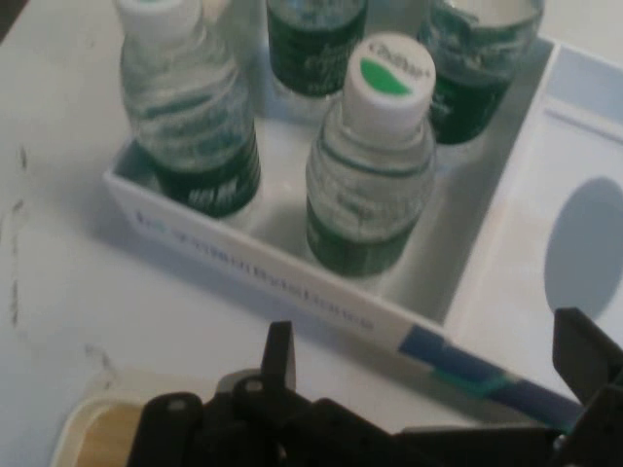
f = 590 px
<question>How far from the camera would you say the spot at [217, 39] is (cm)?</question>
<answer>24.8 centimetres.</answer>
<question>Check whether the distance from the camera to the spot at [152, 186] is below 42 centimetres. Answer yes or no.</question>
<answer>Yes.</answer>
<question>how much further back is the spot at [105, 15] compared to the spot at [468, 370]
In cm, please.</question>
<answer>13.6 centimetres.</answer>
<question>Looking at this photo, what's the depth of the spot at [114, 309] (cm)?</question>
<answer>35.9 centimetres.</answer>
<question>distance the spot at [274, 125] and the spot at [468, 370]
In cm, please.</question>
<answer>21.0 centimetres.</answer>
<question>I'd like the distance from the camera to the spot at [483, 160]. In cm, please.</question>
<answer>40.7 centimetres.</answer>
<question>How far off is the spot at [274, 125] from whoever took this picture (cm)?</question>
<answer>41.2 centimetres.</answer>
